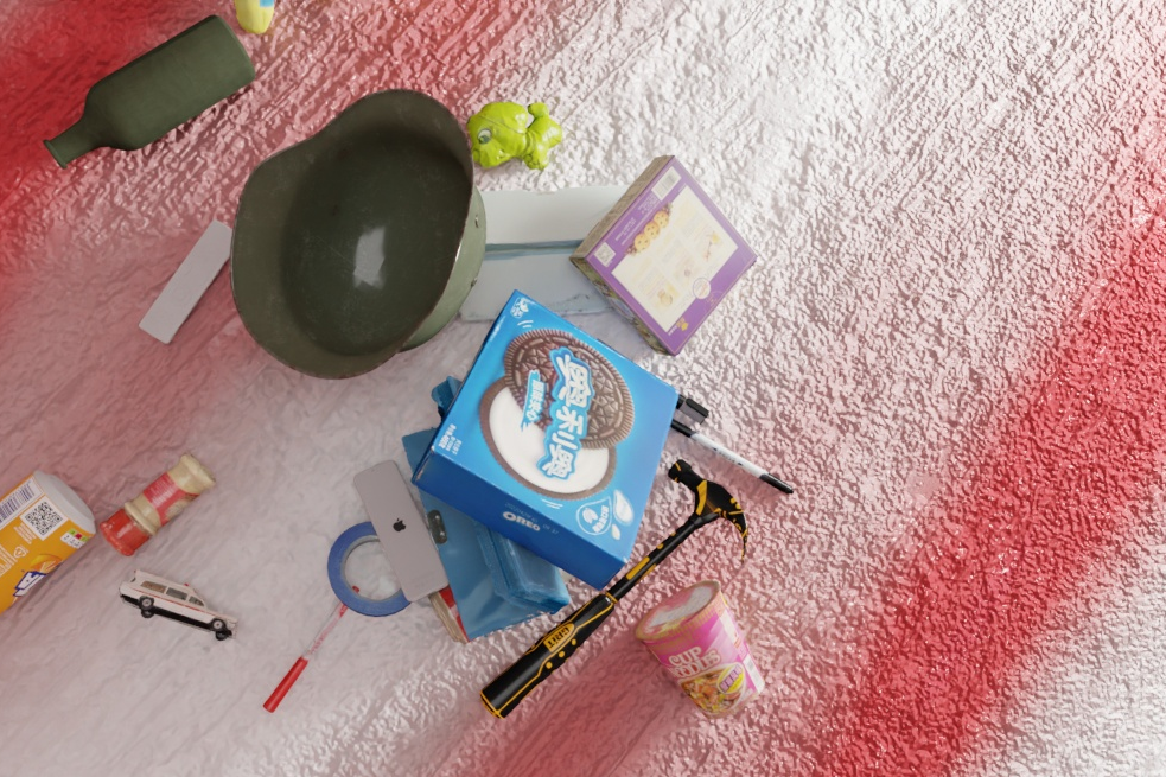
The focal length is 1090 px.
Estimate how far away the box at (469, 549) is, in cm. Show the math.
Edges: (436, 386), (516, 625)
Real span ≈ 23.7 cm
Span in the image = √((516 - 436)² + (625 - 386)²) = 252 px
Depth = focal length × real span / span in the image = 1090 × 23.7 / 252 = 102.5 cm
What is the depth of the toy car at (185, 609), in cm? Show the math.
Edges: (120, 587), (236, 623)
Real span ≈ 11.5 cm
Span in the image = √((236 - 120)² + (623 - 587)²) = 121 px
Depth = focal length × real span / span in the image = 1090 × 11.5 / 121 = 103.6 cm
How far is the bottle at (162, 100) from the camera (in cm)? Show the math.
Edges: (52, 154), (241, 43)
Real span ≈ 21.2 cm
Span in the image = √((241 - 52)² + (154 - 43)²) = 219 px
Depth = focal length × real span / span in the image = 1090 × 21.2 / 219 = 105.5 cm
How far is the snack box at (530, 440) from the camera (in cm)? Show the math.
Edges: (455, 396), (648, 504)
Real span ≈ 20.3 cm
Span in the image = √((648 - 455)² + (504 - 396)²) = 221 px
Depth = focal length × real span / span in the image = 1090 × 20.3 / 221 = 100.1 cm
